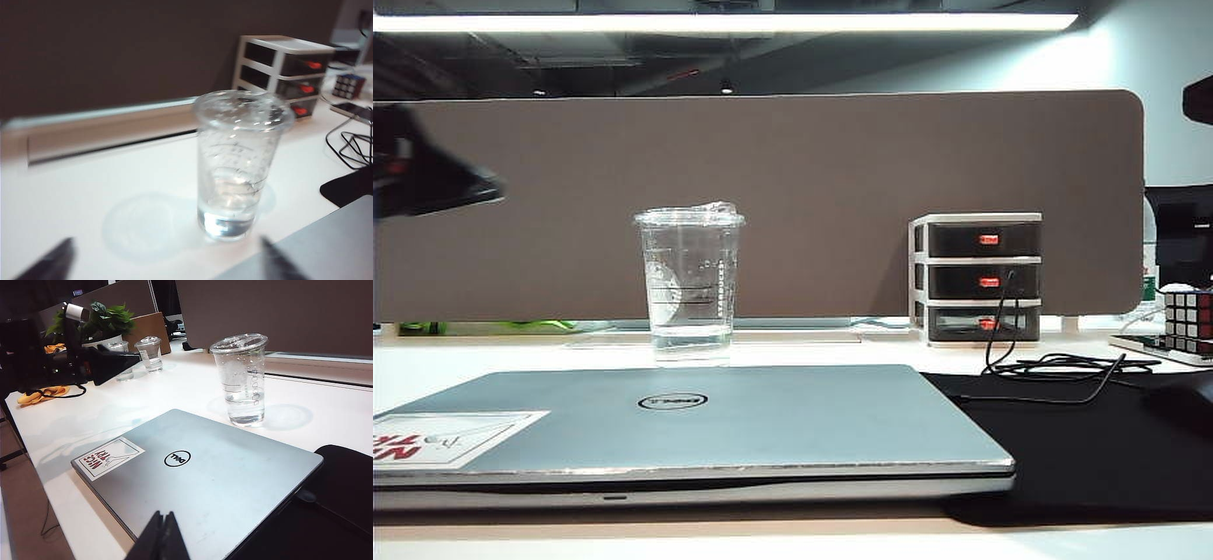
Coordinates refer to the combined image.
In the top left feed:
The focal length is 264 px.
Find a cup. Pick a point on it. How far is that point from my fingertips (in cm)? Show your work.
Where the fingertips would meet: at (165, 247), depth: about 9.5 cm
Cup: at (240, 164), depth: about 23.6 cm
Ahead = object depth - fingertip depth = 23.6 - 9.5 = 14.1 cm
Right of the fingertips: about 5.3 cm
Down from the fingertips: about -1.7 cm
Distance = sqrt(ahead^2 + right^2 + down^2) = sqrt(14.1^2 + 5.3^2 + (-1.7)^2) = 15.2 cm
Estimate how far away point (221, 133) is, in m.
0.224
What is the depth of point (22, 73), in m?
0.449
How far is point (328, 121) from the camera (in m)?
0.601
